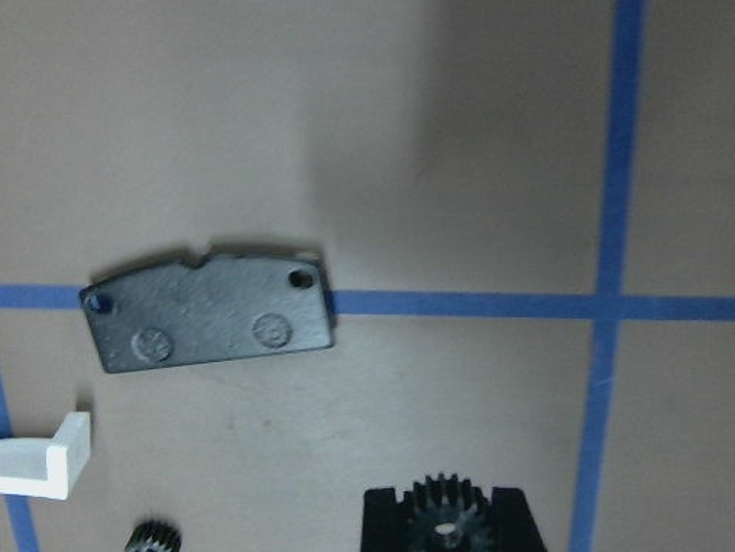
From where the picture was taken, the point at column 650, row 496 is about two hundred eighty millimetres away.
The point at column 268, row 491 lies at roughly two hundred eighty-five millimetres from the camera.
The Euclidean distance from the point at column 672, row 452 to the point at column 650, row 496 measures twenty-three millimetres.
